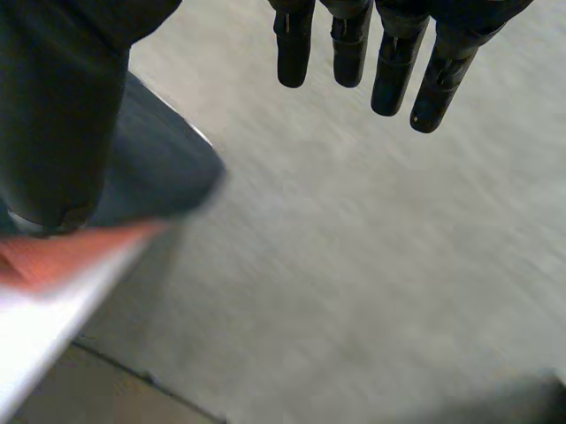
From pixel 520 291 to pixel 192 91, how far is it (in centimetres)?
77.6

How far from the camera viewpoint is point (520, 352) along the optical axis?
2.625 ft

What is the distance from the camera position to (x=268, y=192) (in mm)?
681

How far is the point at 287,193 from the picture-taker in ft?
2.23

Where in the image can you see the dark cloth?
(164, 164)

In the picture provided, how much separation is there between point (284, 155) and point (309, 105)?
0.334 ft

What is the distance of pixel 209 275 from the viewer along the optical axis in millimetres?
774

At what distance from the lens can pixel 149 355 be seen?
900 millimetres

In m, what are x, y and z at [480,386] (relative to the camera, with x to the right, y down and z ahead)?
(0.498, 0.441, 0.856)

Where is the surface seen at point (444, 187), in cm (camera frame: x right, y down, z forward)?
(30.8, -4.0, 65.1)

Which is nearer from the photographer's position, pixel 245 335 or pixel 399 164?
pixel 399 164

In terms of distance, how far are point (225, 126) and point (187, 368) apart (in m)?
0.65

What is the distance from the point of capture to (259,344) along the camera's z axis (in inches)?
33.54

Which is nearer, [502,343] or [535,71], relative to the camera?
[535,71]

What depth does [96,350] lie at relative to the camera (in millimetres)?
914

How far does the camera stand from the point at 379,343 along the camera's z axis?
818 mm

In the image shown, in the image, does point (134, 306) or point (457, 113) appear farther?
point (134, 306)

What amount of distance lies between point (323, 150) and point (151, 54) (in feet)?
1.12
